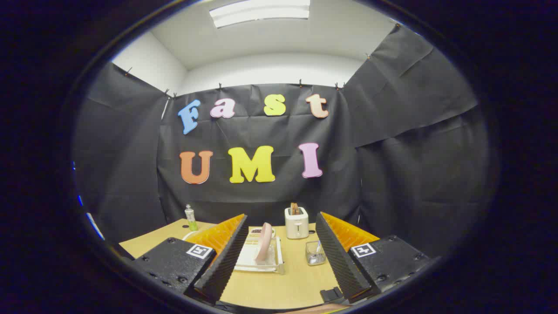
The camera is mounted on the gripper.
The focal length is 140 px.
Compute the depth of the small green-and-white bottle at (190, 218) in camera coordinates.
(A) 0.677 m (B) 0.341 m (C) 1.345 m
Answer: (A) 0.677 m
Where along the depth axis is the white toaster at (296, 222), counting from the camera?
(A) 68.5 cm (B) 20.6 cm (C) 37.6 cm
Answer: (A) 68.5 cm
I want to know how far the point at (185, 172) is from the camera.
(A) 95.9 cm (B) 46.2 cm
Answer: (A) 95.9 cm
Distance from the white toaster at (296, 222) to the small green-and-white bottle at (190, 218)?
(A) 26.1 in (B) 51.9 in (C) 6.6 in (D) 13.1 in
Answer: (A) 26.1 in
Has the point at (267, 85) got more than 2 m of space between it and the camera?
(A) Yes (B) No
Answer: (B) No
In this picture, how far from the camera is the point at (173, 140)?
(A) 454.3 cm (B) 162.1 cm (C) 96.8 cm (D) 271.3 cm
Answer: (C) 96.8 cm
